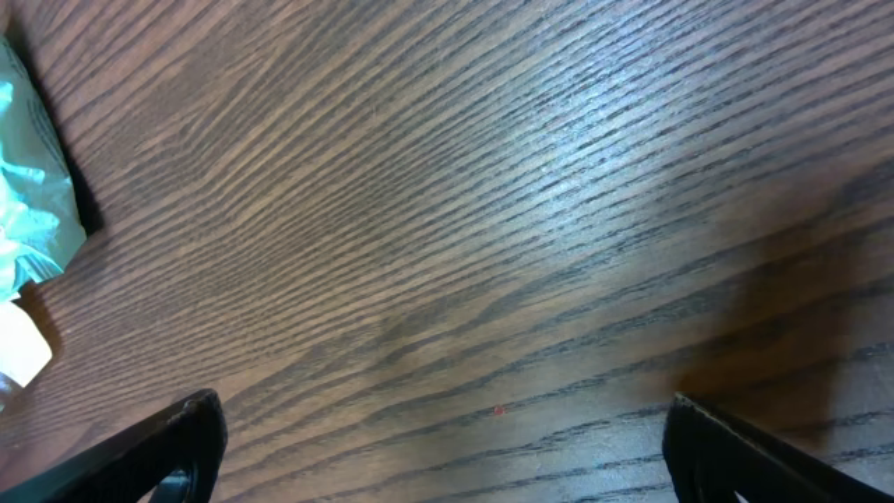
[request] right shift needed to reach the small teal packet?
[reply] no
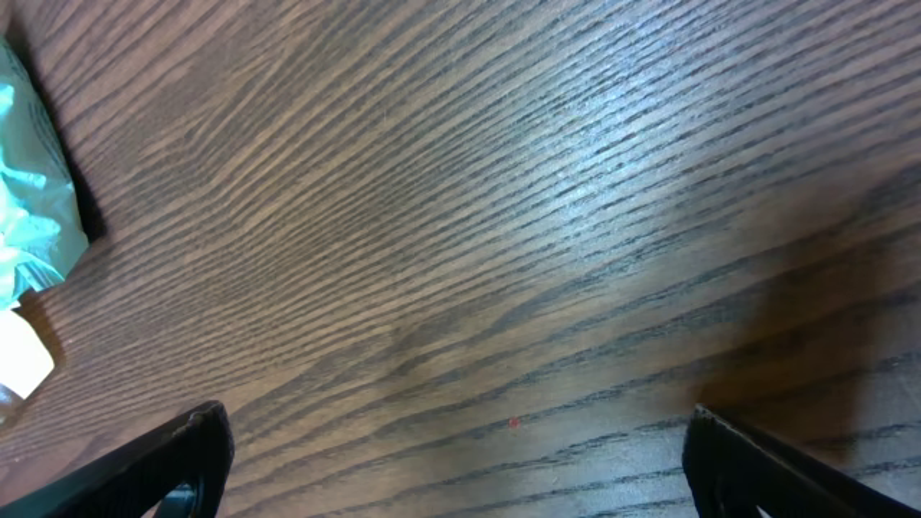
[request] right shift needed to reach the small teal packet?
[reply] no
